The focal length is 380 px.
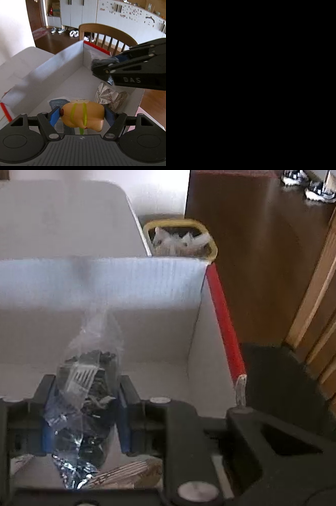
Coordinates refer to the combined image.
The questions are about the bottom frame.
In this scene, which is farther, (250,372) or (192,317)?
(250,372)

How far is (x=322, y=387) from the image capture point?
73.3 centimetres

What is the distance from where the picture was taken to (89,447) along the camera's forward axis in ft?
0.411

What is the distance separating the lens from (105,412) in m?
0.126

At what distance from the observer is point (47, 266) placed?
9.52 inches

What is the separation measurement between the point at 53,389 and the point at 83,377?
0.011 meters

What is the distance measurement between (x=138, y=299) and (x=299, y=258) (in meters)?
1.757

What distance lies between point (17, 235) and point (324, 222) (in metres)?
2.130

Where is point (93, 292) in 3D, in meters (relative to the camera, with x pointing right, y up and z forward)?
(-0.052, 0.032, 0.264)

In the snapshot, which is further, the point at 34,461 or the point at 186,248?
the point at 186,248

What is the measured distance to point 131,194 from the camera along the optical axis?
127.9 centimetres

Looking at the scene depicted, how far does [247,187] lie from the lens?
2287 mm

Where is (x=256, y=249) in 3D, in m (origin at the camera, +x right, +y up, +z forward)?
(0.457, 0.432, 1.846)

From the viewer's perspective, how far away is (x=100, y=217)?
47.9cm

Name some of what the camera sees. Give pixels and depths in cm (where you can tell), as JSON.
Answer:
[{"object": "clear plastic bag", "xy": [89, 380]}, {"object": "yellow-rimmed bin", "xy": [180, 239], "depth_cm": 132.5}]

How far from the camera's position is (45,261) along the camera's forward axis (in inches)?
9.40

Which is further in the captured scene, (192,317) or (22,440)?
(192,317)

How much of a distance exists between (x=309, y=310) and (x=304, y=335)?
0.234 feet
